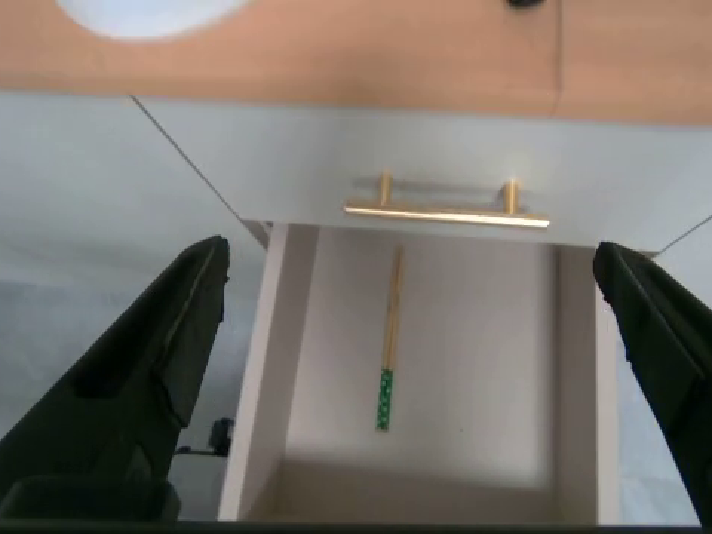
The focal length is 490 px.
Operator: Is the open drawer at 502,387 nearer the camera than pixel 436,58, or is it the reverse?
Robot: That's pixel 436,58.
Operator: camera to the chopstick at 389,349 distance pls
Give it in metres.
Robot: 0.599 m or so.
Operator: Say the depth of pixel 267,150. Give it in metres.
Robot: Around 0.365 m.
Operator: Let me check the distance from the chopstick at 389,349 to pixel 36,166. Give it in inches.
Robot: I'd say 16.2 in.
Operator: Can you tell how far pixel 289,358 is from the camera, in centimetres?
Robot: Roughly 56.6 cm.
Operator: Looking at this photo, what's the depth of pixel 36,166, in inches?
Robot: That's 17.7 in.
